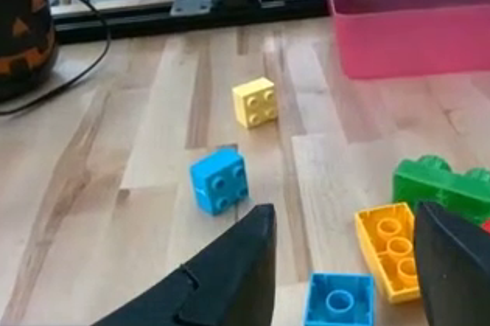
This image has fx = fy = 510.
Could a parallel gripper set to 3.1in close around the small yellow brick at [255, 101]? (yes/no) Yes.
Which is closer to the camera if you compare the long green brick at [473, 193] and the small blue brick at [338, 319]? The small blue brick.
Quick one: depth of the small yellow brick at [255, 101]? 16.6in.
